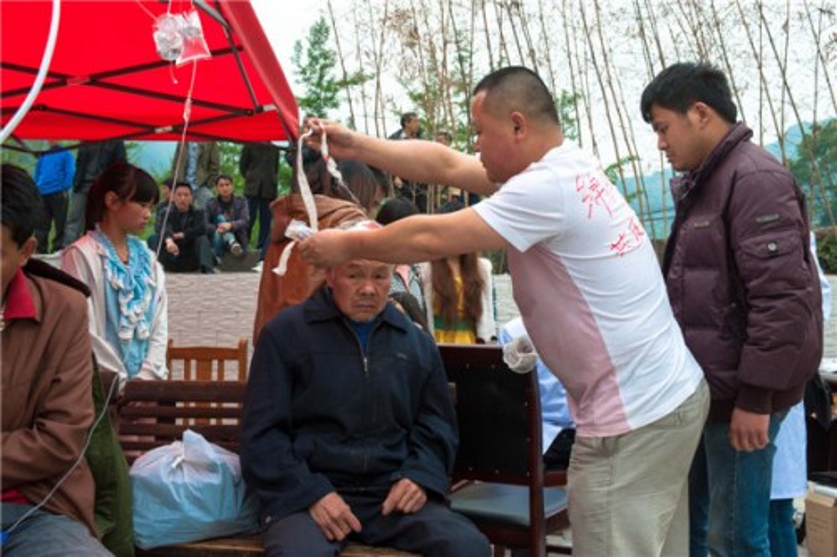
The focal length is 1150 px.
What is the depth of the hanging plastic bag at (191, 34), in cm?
283.8
